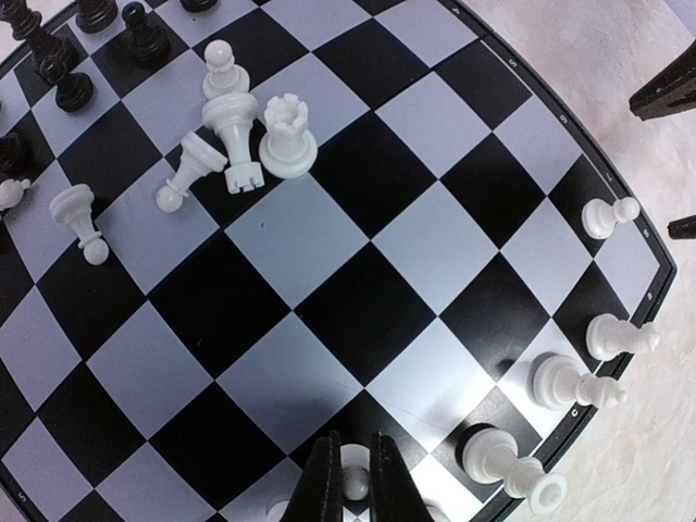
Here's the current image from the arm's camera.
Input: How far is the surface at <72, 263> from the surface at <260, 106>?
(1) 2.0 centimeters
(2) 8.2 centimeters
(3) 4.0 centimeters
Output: (2) 8.2 centimeters
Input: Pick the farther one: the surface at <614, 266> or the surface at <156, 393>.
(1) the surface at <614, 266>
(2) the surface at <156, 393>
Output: (1) the surface at <614, 266>
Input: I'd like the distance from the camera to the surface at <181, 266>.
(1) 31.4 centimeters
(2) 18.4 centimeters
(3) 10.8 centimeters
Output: (3) 10.8 centimeters
